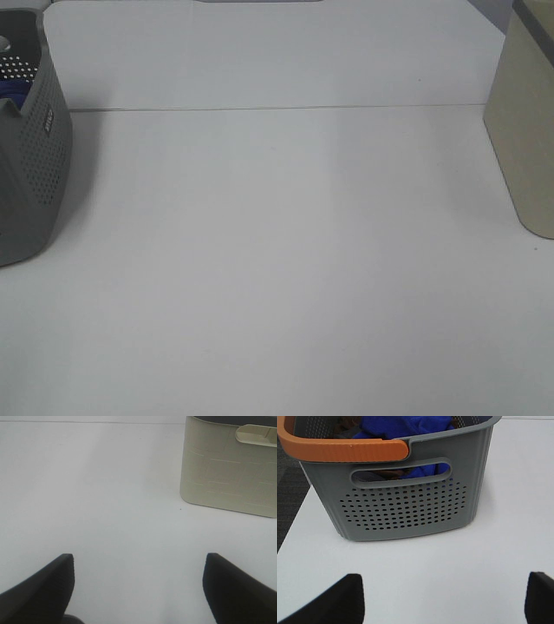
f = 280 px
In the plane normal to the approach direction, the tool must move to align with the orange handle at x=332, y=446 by 4.4 inches to the left and 1.5 inches up.
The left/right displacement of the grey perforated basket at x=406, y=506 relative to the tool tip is 1.9 inches to the left.
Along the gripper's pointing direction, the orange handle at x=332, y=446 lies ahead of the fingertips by 7.8 inches.
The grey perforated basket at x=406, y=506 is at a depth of 15.2 inches.
